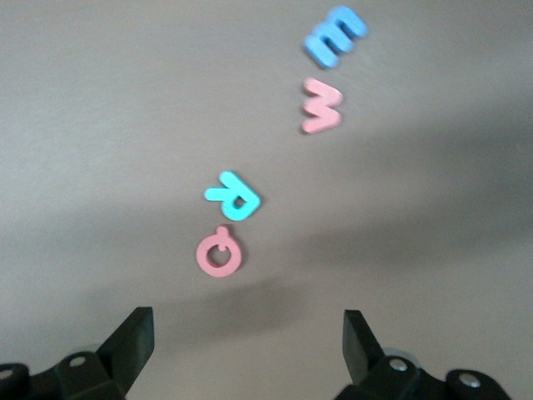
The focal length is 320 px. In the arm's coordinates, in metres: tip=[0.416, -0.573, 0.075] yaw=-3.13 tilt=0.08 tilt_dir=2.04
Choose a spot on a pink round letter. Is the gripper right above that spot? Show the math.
Pink round letter: at (221, 254)
Going straight down, the gripper lands at: (251, 267)
Offset right in the picture ≈ -0.023 m
Offset up in the picture ≈ 0.011 m
Picture right, in the arm's axes = (cos(yaw), sin(yaw)) = (cos(-3.13), sin(-3.13)) = (-1.000, -0.012)
Picture up, in the arm's axes = (-sin(yaw), cos(yaw)) = (0.012, -1.000)
Move = offset right * picture right + offset up * picture up = -0.023 * (-1.000, -0.012) + 0.011 * (0.012, -1.000) = (0.023, -0.011) m
New position = tip + move = (0.416, -0.573) + (0.023, -0.011) = (0.439, -0.584) m
Length of the move = sqrt(0.023^2 + (-0.011)^2) = 0.025 m
Lined up (within 0.02 m)? 0.025 >= 0.02, so no
